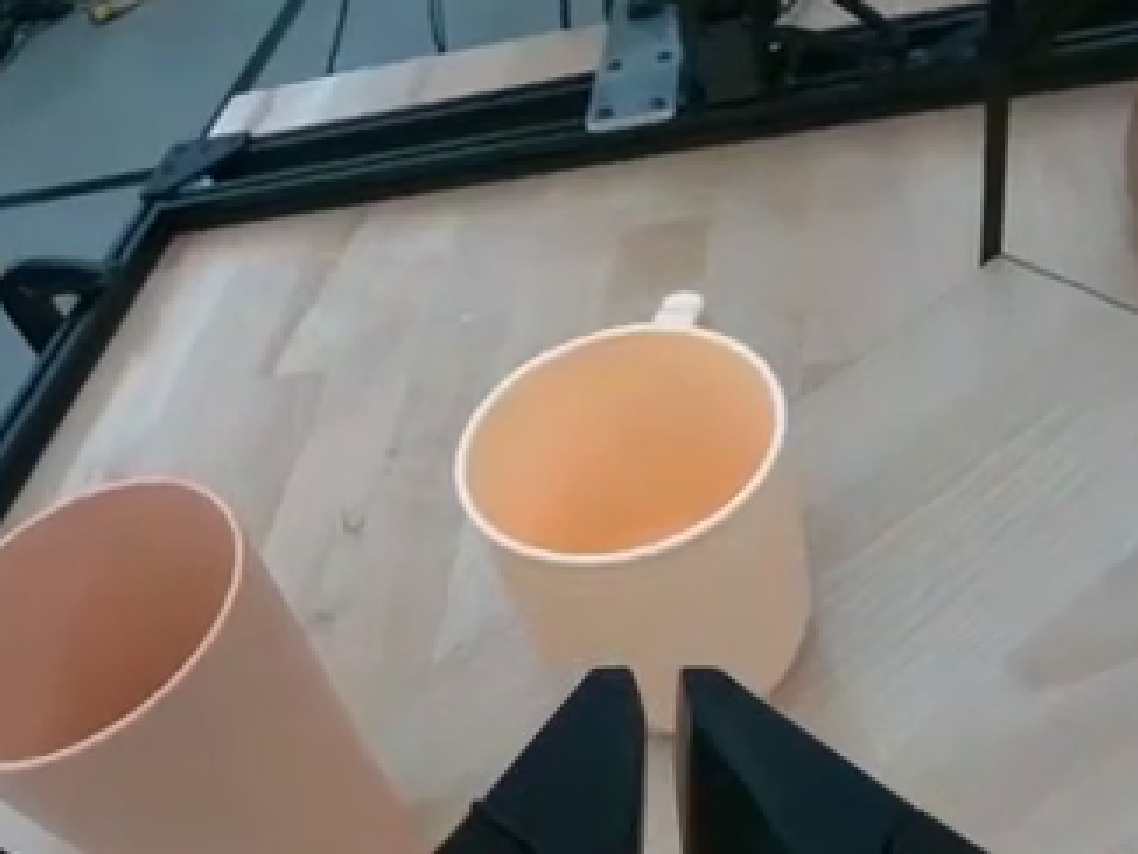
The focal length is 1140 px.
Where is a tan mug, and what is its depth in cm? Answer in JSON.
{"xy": [621, 463], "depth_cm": 33.8}
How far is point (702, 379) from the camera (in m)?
0.310
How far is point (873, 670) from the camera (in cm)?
32.8
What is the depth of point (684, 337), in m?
0.307
